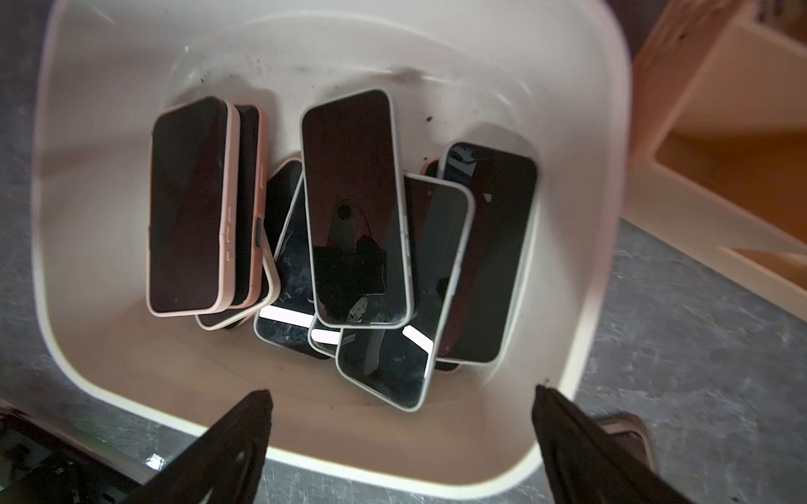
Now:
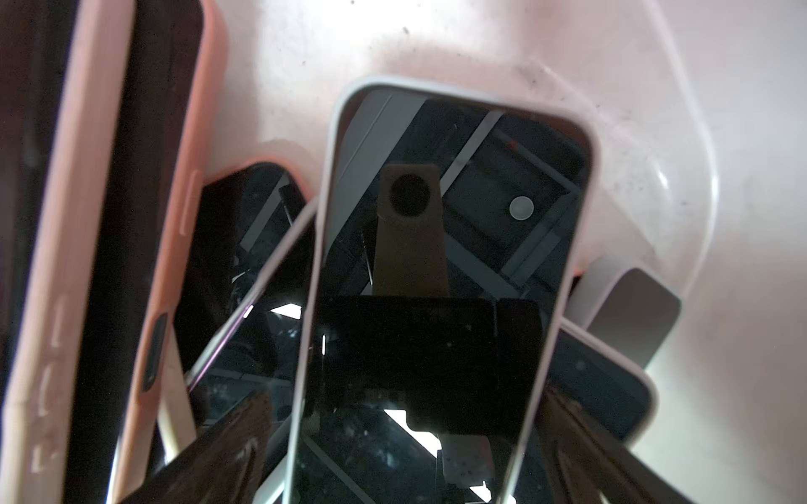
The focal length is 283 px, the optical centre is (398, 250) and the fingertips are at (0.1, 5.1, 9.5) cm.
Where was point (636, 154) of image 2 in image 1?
[477, 90]
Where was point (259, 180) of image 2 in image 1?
[295, 169]
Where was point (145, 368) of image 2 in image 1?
[255, 238]
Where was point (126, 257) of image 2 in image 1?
[246, 199]
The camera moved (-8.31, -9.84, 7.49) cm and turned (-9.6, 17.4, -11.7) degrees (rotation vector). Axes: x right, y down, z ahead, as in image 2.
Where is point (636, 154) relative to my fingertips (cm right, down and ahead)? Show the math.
Same point in image 1: (477, 90)
Lens distortion: small
With the camera's turn undone = (477, 90) rotated by (9.6, -17.4, 11.7) degrees = (430, 45)
Shift in x = 430 - 636 = -206 px
Pixels from centre = 430 - 398 = 32 px
Depth = (focal length * move right - pixels from centre * move ahead) / shift = (283 * (-8.31) - 32 * 7.49) / (-206) = (-2351.73 - 239.68) / (-206) = -2591.41 / (-206) = 12.6 cm
Right of the camera: about 10.6 cm
Down from the camera: about -4.0 cm
Offset = (right, down, depth) - fingertips = (10.6, -4.0, 12.6) - (0.1, 5.1, 9.5) = (10.5, -9.1, 3.1) cm
Between the fingers? no
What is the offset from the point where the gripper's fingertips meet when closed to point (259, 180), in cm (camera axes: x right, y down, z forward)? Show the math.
Same point in image 1: (295, 169)
Lens distortion: small
With the camera's turn undone = (295, 169) rotated by (9.6, -17.4, 11.7) degrees = (199, 59)
Shift in y = 59 - 180 = -121 px
Pixels from centre = 59 - 250 = -191 px
Depth = (focal length * move down - pixels from centre * move ahead) / shift = (283 * (-9.84) - (-191) * 7.49) / (-121) = (-2784.72 - (-1430.59)) / (-121) = -1354.13 / (-121) = 11.2 cm
Right of the camera: about -5.5 cm
Down from the camera: about -2.6 cm
Offset = (right, down, depth) - fingertips = (-5.5, -2.6, 11.2) - (0.1, 5.1, 9.5) = (-5.6, -7.7, 1.7) cm
Between the fingers? no
